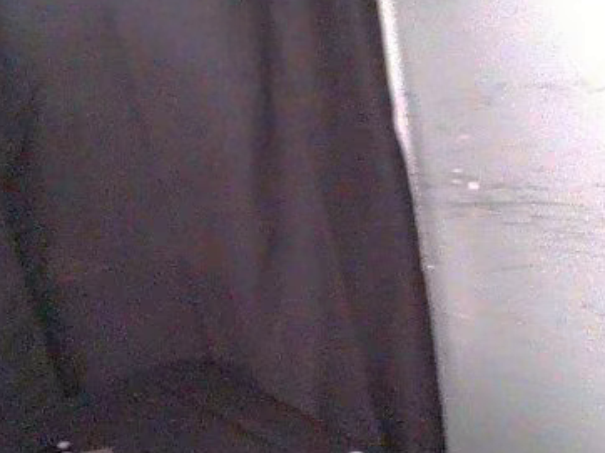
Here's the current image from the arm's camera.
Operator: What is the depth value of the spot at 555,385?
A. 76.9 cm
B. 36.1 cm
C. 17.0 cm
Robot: A. 76.9 cm
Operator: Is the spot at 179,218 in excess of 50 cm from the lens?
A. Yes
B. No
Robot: A. Yes
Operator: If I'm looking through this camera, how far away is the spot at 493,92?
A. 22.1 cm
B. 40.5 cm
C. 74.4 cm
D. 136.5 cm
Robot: C. 74.4 cm
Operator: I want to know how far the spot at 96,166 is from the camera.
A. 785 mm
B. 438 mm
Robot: A. 785 mm
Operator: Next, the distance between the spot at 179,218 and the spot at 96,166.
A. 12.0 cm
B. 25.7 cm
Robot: A. 12.0 cm
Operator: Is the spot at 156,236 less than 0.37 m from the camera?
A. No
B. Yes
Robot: A. No
